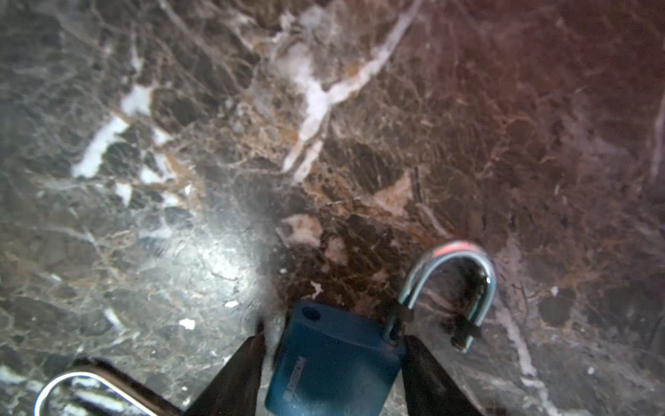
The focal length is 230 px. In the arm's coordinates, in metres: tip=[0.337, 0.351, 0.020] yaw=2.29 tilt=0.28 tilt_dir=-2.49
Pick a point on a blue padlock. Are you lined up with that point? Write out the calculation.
Blue padlock: at (334, 363)
Where the gripper would land: (326, 347)
Offset right in the image ≈ 0.002 m
Offset up in the image ≈ 0.006 m, ignoring height (the point only appears below the landing spot because of the viewpoint)
Image right, in the arm's axes = (cos(yaw), sin(yaw)) = (cos(2.29), sin(2.29)) = (-0.659, 0.752)
Image up, in the arm's axes = (-sin(yaw), cos(yaw)) = (-0.752, -0.659)
Move = offset right × image right + offset up × image up = 0.002 × (-0.659, 0.752) + 0.006 × (-0.752, -0.659) = (-0.006, -0.002) m
Goal = tip + move = (0.337, 0.351) + (-0.006, -0.002) = (0.331, 0.349) m
Length of the move = √((-0.006)² + (-0.002)²) = 0.006 m
Lined up (within 0.02 m)? 0.006 < 0.02, so yes
